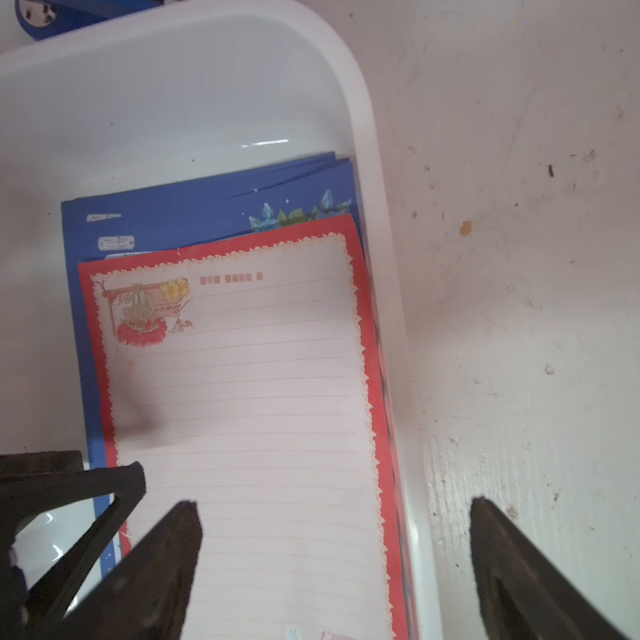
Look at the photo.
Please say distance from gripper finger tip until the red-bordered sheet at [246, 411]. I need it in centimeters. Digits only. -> 12.6
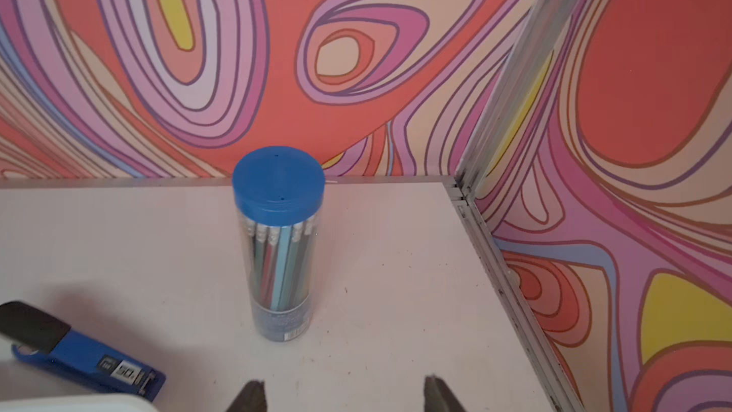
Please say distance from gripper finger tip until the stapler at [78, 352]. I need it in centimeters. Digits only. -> 32.5
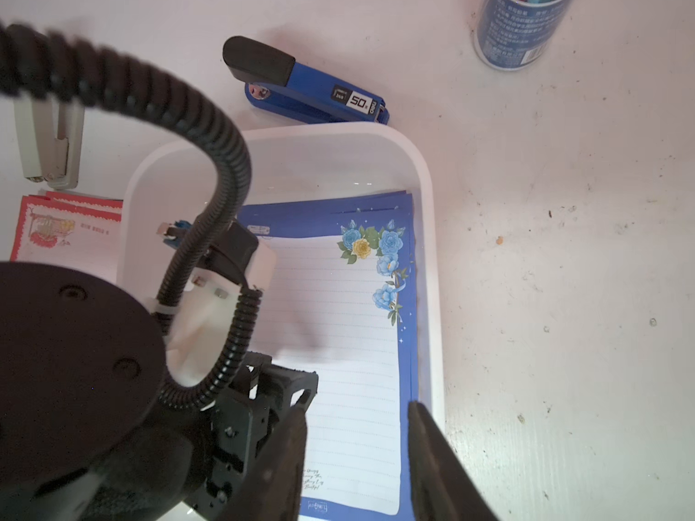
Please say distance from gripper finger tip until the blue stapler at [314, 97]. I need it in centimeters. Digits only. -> 25.1
